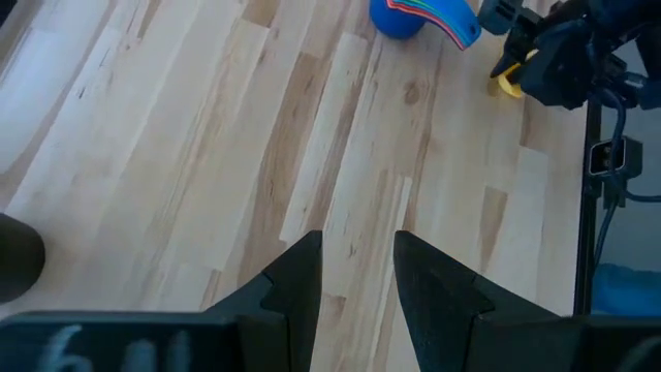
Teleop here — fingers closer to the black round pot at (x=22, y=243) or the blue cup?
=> black round pot
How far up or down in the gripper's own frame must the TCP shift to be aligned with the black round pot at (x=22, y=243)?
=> down by 90 mm
